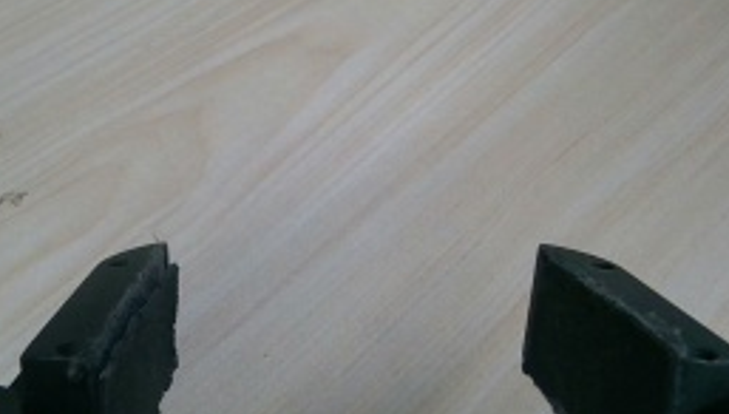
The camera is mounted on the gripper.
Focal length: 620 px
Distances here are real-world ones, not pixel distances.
Distance (the spot at <404, 321>, the spot at <174, 389>)	6.1 centimeters.
distance between the spot at <418, 344> and the spot at <197, 327>	5.7 centimeters.
range the spot at <46, 151> to the spot at <299, 262>	8.5 centimeters.
